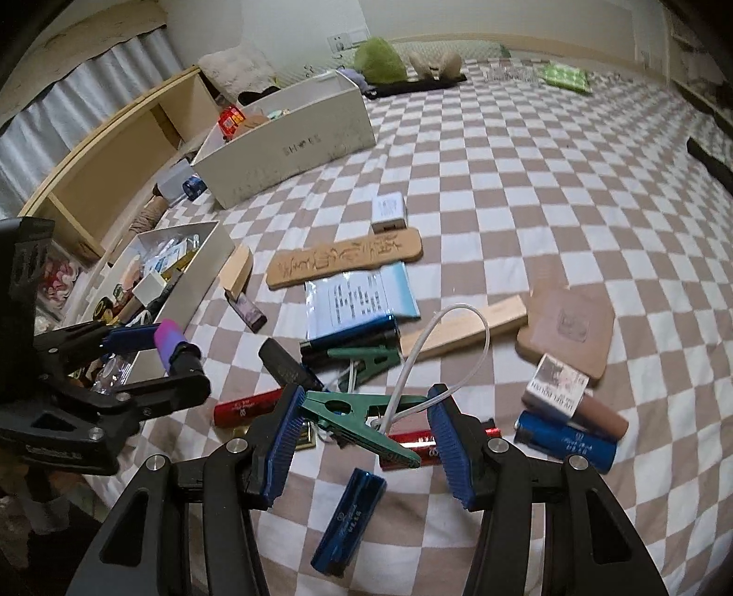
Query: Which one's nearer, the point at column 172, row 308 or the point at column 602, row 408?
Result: The point at column 602, row 408.
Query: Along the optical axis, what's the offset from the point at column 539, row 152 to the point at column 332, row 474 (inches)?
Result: -6.1 in.
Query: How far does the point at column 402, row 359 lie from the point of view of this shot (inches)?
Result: 8.4 in.
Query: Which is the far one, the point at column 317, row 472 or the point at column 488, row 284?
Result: The point at column 488, row 284.
